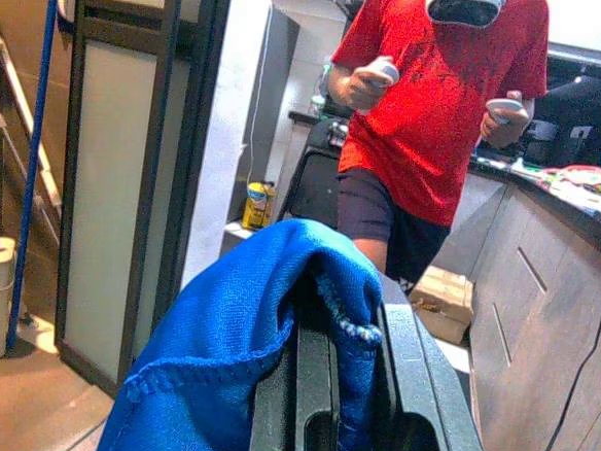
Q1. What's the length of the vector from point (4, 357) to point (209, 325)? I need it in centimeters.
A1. approx 141.0 cm

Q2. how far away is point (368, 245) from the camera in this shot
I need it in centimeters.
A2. Somewhere near 97.1 cm.

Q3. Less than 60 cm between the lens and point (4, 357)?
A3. No.

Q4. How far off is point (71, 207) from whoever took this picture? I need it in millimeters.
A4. I'd estimate 1054 mm.

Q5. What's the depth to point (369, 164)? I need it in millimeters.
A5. The depth is 1047 mm.

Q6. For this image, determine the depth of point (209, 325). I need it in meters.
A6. It's about 0.078 m away.

